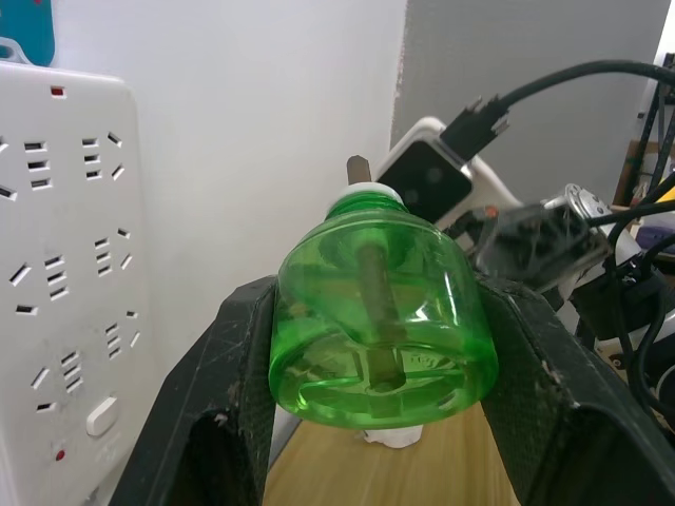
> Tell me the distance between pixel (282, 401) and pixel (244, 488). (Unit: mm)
Roughly 18 millimetres.
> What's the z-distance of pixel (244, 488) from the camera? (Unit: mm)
It's 65 millimetres away.
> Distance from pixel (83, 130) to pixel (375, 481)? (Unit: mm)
Looks like 344 millimetres.
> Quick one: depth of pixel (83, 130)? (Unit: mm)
Depth: 182 millimetres.
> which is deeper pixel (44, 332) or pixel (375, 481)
Pixel (375, 481) lies farther out.
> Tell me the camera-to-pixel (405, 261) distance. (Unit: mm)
82 millimetres from the camera.
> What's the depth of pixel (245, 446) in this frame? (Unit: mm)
Estimated at 63 millimetres.
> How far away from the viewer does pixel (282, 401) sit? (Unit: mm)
Its depth is about 81 millimetres.
